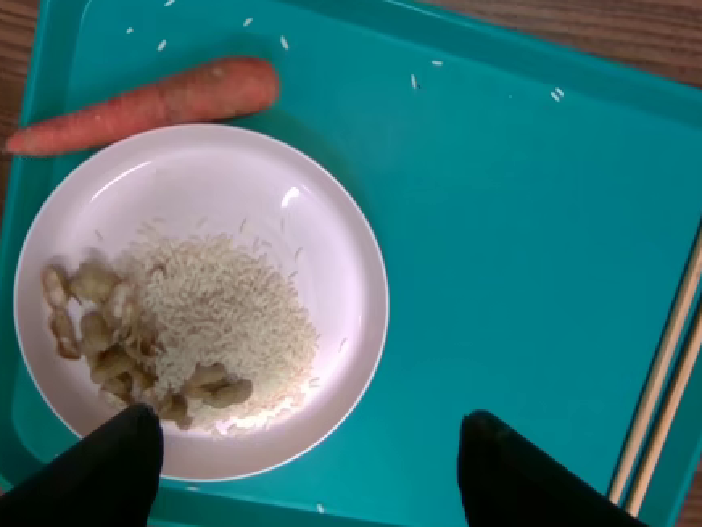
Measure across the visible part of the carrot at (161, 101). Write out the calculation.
True span: about 12.3 cm
Edges: (13, 134), (278, 77)
Apparent span = sqrt((278 - 13)^2 + (134 - 77)^2) = 271 px
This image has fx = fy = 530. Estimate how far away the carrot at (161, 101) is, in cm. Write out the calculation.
Distance from the camera = focal length * true span / apparent span = 530 * 12.3 / 271 = 24.1 cm
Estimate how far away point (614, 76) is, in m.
0.273
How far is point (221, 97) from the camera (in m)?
0.240
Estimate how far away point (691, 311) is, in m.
0.313
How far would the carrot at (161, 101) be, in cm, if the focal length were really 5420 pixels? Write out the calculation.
Distance from the camera = focal length * true span / apparent span = 5420 * 12.3 / 271 = 246.0 cm
